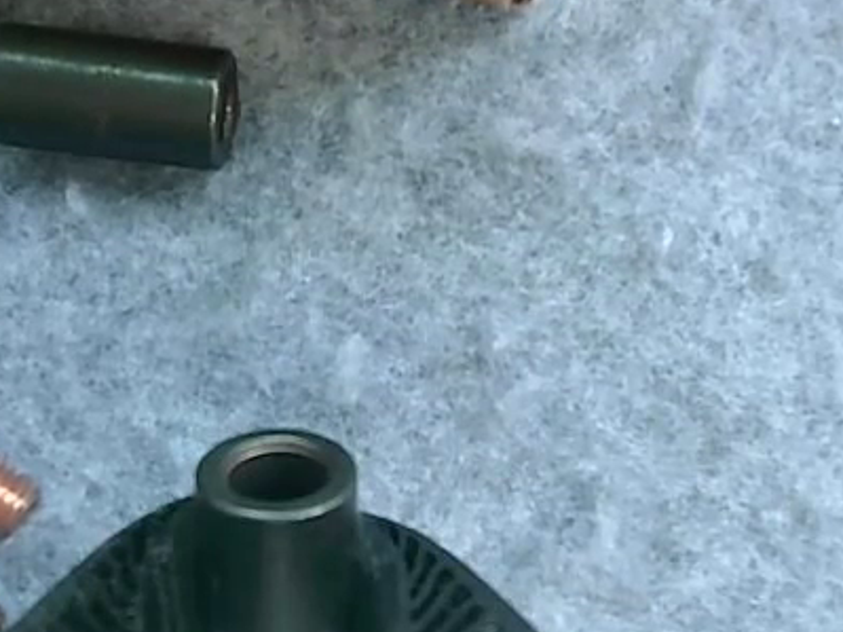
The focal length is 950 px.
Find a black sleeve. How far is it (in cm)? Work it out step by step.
Position in the image: (273, 599)
Endpoints: (179, 590), (371, 585)
Span in the image = √((371 - 179)² + (590 - 585)²) = 192 px
Physical span ≈ 2.2 cm
Distance = focal length × physical span / span in the image = 950 × 2.2 / 192 = 10.9 cm
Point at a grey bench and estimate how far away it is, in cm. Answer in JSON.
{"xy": [713, 275], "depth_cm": 15.0}
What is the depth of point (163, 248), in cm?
14.7
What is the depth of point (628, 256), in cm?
14.9
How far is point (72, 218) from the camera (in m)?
0.147
